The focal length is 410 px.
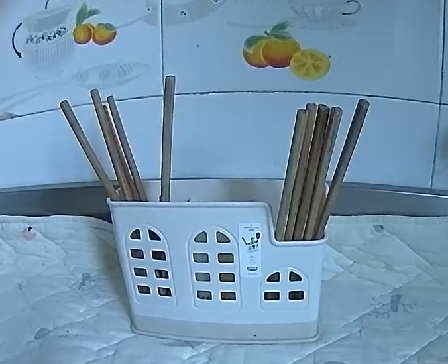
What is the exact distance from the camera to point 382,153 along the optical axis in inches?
18.30

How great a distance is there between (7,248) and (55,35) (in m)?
0.32

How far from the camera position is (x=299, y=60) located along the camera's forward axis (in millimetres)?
457

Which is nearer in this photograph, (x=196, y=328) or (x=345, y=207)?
(x=196, y=328)

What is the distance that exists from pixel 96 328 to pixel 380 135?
1.272 ft

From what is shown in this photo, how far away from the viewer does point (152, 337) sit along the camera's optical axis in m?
0.39

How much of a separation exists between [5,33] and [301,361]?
1.926 ft

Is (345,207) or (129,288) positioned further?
(345,207)

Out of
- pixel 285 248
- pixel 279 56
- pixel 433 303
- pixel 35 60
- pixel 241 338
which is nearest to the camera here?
pixel 285 248

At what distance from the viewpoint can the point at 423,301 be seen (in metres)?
0.41

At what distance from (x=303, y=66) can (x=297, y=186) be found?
0.22 m

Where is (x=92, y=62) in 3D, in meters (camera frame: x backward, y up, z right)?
(-0.507, 0.164, -0.173)

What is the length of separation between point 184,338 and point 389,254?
25.8 cm

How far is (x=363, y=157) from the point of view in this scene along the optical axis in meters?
0.47

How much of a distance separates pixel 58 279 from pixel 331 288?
0.36 metres

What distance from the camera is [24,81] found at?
1.750ft

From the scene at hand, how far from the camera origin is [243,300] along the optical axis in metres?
0.36

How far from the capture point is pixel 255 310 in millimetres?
358

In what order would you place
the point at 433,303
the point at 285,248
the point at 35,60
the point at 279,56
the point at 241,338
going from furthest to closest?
the point at 35,60 > the point at 279,56 > the point at 433,303 > the point at 241,338 > the point at 285,248

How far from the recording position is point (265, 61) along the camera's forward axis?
1.529 feet

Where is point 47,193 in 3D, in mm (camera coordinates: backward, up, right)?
(-551, -4, -253)

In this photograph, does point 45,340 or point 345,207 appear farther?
point 345,207

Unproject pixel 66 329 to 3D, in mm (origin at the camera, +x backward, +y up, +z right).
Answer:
(-399, -150, -175)
